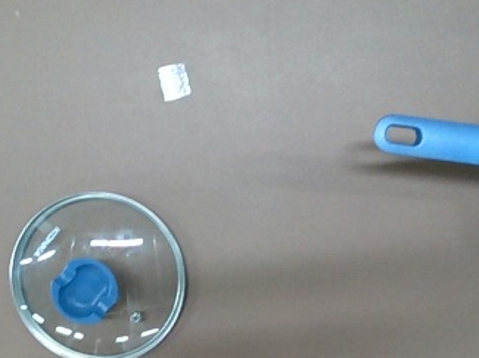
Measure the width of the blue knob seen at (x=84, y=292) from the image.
approximately 53 millimetres
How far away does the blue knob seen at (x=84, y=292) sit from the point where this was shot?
approximately 518 millimetres
